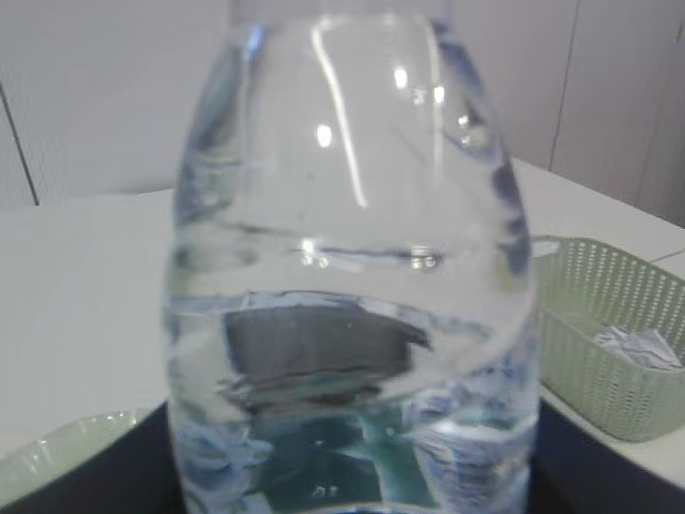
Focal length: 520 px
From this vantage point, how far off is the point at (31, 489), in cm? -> It's about 37.5 centimeters away.
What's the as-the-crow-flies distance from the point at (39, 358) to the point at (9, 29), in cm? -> Estimated: 52.6 centimeters.
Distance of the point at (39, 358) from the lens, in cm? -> The point at (39, 358) sits about 56.0 centimeters away.
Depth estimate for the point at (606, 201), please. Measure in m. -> Looks like 0.905 meters.
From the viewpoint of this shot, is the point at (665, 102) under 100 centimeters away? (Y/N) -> N
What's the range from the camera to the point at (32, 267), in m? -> Around 0.733 meters.
